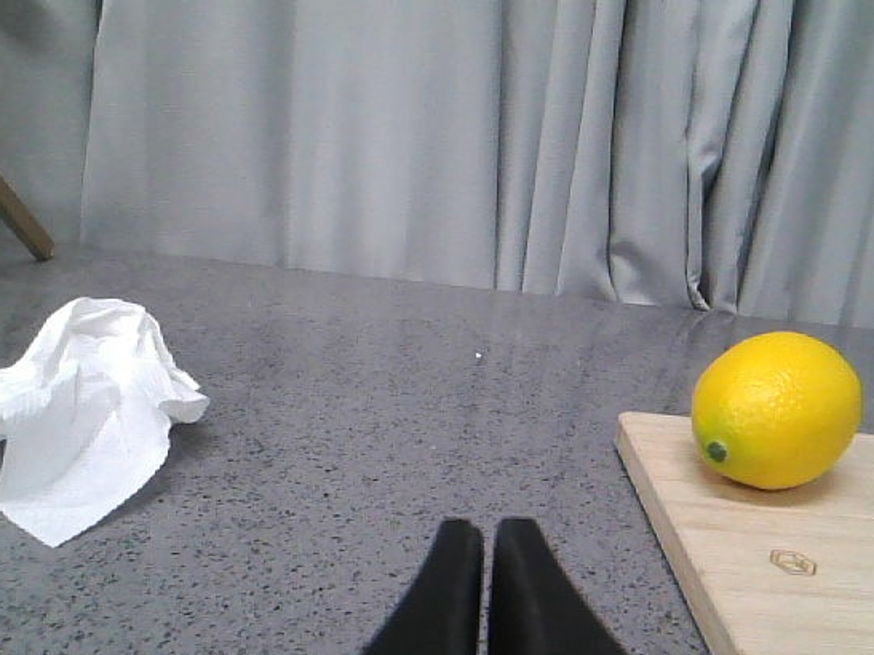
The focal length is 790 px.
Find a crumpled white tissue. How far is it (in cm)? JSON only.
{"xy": [77, 412], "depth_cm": 34.2}
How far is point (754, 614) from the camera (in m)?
0.267
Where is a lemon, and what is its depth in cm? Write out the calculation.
Position in the image: (774, 409)
Opposite edges: (692, 410), (862, 410)
Apparent size = 862 - 692 = 170 px
Actual size ≈ 7.1 cm
Depth = focal length × actual size / apparent size = 790 × 7.1 / 170 = 33.0 cm
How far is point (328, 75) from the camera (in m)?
0.688
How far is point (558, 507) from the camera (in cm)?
35.8
